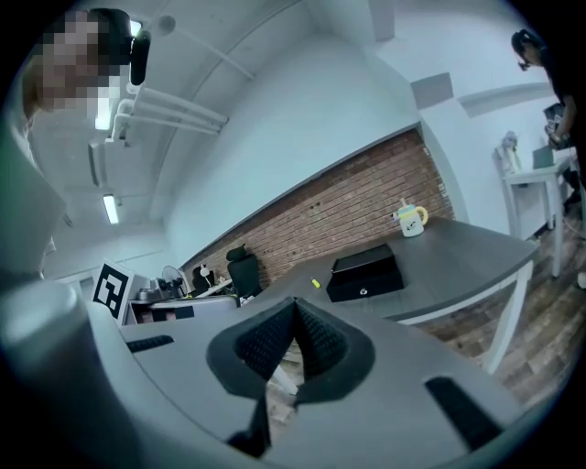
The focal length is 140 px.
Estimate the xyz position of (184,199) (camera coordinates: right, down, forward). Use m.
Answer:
(-2.140, -0.631, 2.270)

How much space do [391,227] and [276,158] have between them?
3.826 ft

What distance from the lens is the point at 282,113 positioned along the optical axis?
3.577 feet

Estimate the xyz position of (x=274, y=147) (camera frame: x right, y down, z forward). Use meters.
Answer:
(-0.185, -0.806, 1.196)

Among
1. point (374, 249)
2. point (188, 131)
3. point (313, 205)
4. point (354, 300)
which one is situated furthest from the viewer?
point (188, 131)

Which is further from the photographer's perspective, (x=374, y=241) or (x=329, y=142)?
(x=329, y=142)

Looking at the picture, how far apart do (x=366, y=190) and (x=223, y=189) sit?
5.311ft

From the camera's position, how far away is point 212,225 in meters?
1.880

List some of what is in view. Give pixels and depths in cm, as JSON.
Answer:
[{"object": "box", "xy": [367, 272], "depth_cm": 45.8}]

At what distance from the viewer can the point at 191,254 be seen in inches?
97.63

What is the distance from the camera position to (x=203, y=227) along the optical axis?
2024mm

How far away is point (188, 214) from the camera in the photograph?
2275 millimetres

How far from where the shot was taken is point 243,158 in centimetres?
139.7

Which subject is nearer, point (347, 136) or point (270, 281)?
point (347, 136)

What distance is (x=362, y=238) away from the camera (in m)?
1.098

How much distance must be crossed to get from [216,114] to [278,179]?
1.332 metres

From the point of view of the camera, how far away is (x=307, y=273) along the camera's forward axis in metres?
0.873

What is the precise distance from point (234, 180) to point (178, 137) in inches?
54.85
